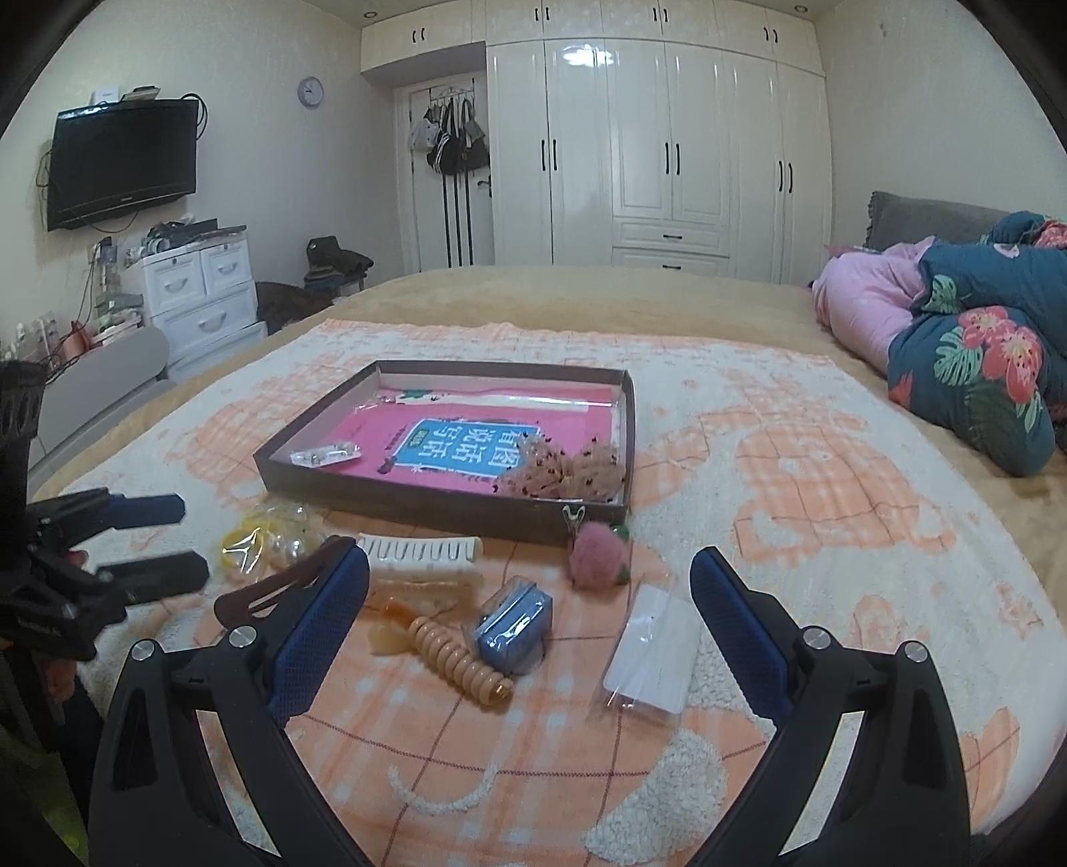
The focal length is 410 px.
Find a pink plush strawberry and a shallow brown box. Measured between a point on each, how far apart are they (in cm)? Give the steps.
Pink plush strawberry: at (597, 556), depth ≈ 21.6 cm
Shallow brown box: at (427, 508), depth ≈ 26.6 cm
Offset across the image ≈ 10.7 cm
Depth offset = 26.6 - 21.6 = 5.0 cm
Total distance = √(offset across the image² + depth offset²) = √(10.7² + 5.0²) = 11.8 cm
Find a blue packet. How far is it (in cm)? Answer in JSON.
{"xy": [517, 623], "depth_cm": 17.6}
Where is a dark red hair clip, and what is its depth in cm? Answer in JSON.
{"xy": [266, 594], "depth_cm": 18.5}
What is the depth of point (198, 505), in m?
0.28
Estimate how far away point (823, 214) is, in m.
1.93
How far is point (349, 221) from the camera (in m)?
2.43
